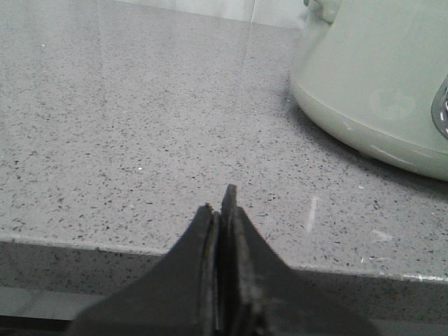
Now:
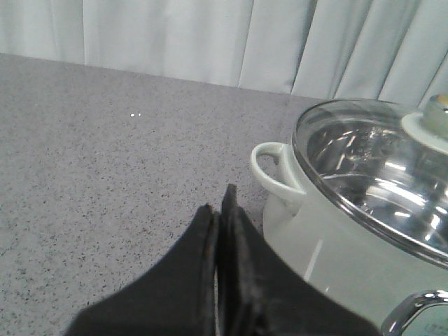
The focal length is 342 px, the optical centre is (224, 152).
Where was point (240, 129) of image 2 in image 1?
[256, 45]
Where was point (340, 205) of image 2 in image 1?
out of view
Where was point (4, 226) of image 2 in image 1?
[21, 77]
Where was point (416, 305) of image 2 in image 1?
out of view
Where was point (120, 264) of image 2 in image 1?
[144, 108]
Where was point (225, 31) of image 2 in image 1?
out of view
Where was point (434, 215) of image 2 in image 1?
out of view
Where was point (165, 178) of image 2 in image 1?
[184, 65]
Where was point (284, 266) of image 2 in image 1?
on the gripper
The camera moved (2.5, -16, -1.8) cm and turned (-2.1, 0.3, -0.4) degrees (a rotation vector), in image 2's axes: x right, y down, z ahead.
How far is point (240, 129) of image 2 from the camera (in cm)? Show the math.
Match in image 1: (256, 45)
Lens distortion: small
Corrected for the turn = (256, 45) rotated by (2.1, -0.3, 0.4) degrees = (255, 31)
Disparity in y = 31 - 129 = -98 px
Pixels from centre = 31 - 152 = -121 px
Depth = (focal length · move down - pixels from centre · move ahead) / disparity = (342 · (-16) - (-121) · (-1.8)) / (-98) = (-5472 - 217.8) / (-98) = -5689.8 / (-98) = 58.1 cm
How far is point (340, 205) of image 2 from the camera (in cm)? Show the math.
Match in image 1: out of view, so can't triangulate
Depth by eye ≈ 24.0 cm
